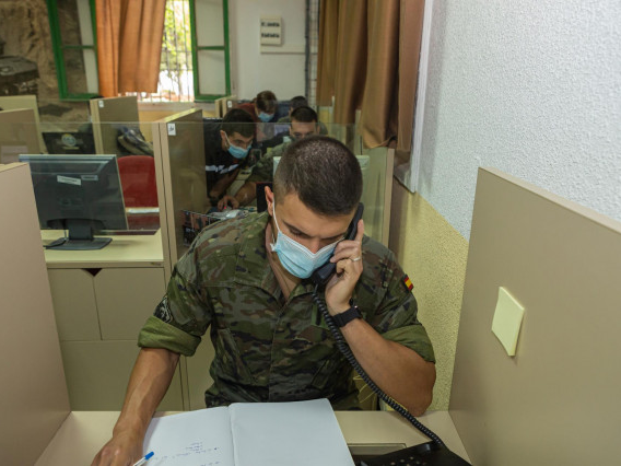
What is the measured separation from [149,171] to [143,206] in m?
0.23

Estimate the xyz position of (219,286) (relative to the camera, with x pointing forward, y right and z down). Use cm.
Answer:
(115, -23, 13)

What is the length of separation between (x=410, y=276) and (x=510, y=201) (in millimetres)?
1099

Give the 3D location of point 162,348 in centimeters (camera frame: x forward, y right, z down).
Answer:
(108, -35, 27)

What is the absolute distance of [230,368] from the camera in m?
1.20

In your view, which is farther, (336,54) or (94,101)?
(94,101)

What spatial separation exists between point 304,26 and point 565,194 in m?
6.40

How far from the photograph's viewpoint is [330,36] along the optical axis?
375 cm

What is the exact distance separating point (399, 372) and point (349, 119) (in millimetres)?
1694

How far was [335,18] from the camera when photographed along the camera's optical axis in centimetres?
349

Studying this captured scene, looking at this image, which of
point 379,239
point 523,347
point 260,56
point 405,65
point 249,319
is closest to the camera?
point 523,347

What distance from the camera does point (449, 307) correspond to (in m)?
1.34

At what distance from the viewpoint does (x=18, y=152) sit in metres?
2.61

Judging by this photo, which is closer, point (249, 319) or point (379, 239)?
point (249, 319)

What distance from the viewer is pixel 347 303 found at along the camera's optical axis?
1009 millimetres

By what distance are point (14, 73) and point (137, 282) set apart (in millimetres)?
5941

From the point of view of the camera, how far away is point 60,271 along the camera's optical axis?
6.60 ft

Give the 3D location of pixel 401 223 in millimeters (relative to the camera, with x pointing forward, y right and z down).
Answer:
(1926, 381, -39)

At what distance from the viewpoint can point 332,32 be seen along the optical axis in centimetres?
363

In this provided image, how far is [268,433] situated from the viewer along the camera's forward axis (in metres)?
0.87

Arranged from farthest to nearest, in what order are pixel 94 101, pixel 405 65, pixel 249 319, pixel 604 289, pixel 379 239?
pixel 94 101 → pixel 379 239 → pixel 405 65 → pixel 249 319 → pixel 604 289

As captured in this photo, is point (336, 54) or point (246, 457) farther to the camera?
point (336, 54)

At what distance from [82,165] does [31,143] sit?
34.7 inches
